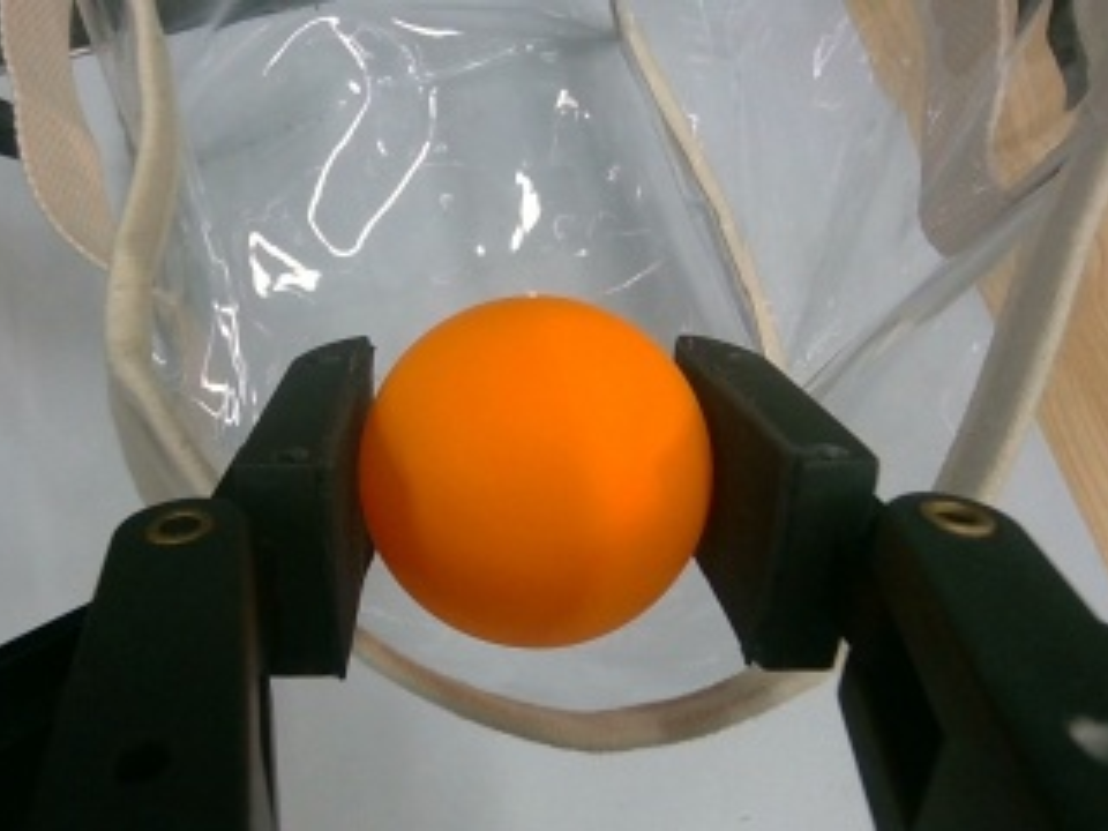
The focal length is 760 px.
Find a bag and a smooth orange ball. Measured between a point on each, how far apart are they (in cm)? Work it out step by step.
Bag: at (760, 171), depth: about 33.8 cm
Smooth orange ball: at (534, 448), depth: about 8.5 cm
Difference across the image: about 16.8 cm
Depth difference = 33.8 - 8.5 = 25.3 cm
Straight-line distance = sqrt(difference across the image^2 + depth difference^2) = sqrt(16.8^2 + 25.3^2) = 30.4 cm
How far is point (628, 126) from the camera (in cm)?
34.8
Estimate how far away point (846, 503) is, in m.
0.08
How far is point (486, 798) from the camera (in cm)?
28.2
